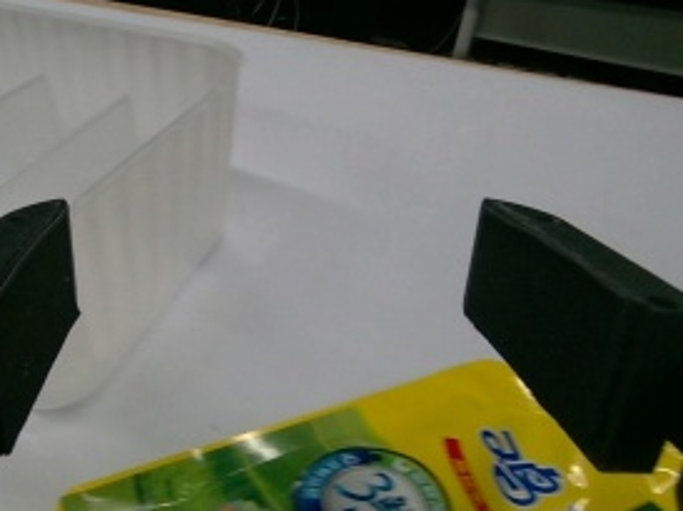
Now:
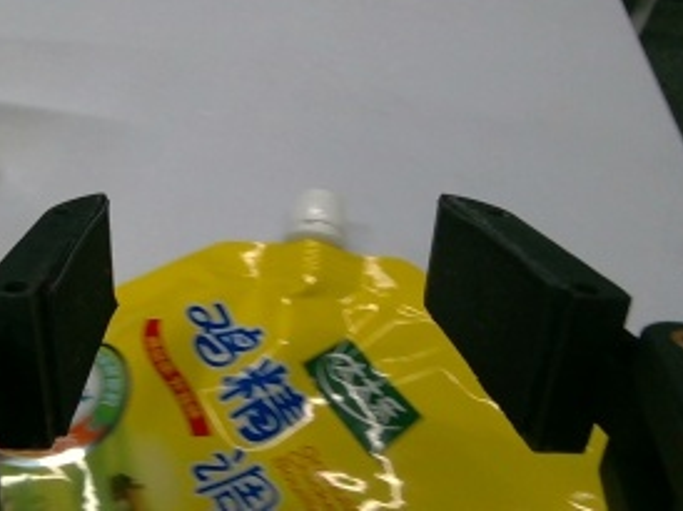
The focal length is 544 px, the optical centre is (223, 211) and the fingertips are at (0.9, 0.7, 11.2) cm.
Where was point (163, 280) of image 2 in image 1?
[441, 392]
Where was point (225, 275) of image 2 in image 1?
[502, 398]
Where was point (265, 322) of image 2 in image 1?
[557, 462]
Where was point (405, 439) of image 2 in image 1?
out of view
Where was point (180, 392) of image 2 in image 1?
out of view
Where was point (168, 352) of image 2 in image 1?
[475, 481]
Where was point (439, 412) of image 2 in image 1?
out of view
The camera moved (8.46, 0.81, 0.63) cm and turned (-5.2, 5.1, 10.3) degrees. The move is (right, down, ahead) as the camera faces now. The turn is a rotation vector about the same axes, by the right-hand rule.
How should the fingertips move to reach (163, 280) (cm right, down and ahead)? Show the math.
Match in image 1: (441, 392)
Lens distortion: small
Without the rotation = (441, 392) rotated by (5.2, -5.1, -10.3) degrees = (405, 299)
Parallax in x = 405 − 163 = 242 px
Pixels from centre = 405 − 223 = 182 px
Depth = (focal length × move right − pixels from centre × move ahead) ÷ parallax = (544 × 8.46 − 182 × 0.63) ÷ 242 = (4602.24 − 114.66) ÷ 242 = 4487.58 ÷ 242 = 18.5 cm
Right of the camera = (x − centre x) × depth ÷ focal length = (163 − 223) × 18.5 ÷ 544 = -2.0 cm
Down from the camera = (y − centre y) × depth ÷ focal length = (280 − 211) × 18.5 ÷ 544 = 2.3 cm
Offset = (right, down, depth) − fingertips = (-2.0, 2.3, 18.5) − (0.9, 0.7, 11.2) = (-2.9, 1.6, 7.3) cm
Would closing now pinch that exact spot? no
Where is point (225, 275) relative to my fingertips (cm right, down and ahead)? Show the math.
Match in image 1: (502, 398)
Lens distortion: small
Without the rotation = (502, 398) rotated by (5.2, -5.1, -10.3) degrees = (461, 293)
Parallax in x = 461 − 225 = 236 px
Pixels from centre = 461 − 223 = 238 px
Depth = (focal length × move right − pixels from centre × move ahead) ÷ parallax = (544 × 8.46 − 238 × 0.63) ÷ 236 = (4602.24 − 149.94) ÷ 236 = 4452.3 ÷ 236 = 18.9 cm
Right of the camera = (x − centre x) × depth ÷ focal length = (225 − 223) × 18.9 ÷ 544 = 0.1 cm
Down from the camera = (y − centre y) × depth ÷ focal length = (275 − 211) × 18.9 ÷ 544 = 2.2 cm
Offset = (right, down, depth) − fingertips = (0.1, 2.2, 18.9) − (0.9, 0.7, 11.2) = (-0.8, 1.5, 7.7) cm
Would closing now pinch that exact spot? no
